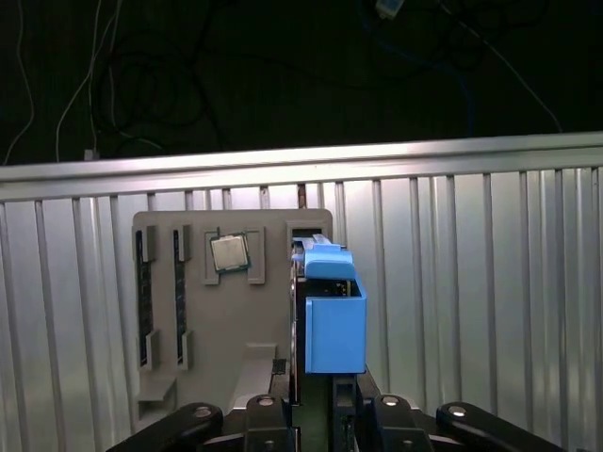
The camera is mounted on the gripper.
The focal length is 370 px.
Prompt: If the small square chip located at (229, 249) marks the destination, how far should the grey parts holder located at (208, 320) travel left/right, up/down and forward/back as the camera sees it? (Unit: millimetres)
Response: 25mm right; 76mm up; 15mm back.

Prompt: Hey, can you tell me if the small square chip is wider than 20mm?
Response: Yes.

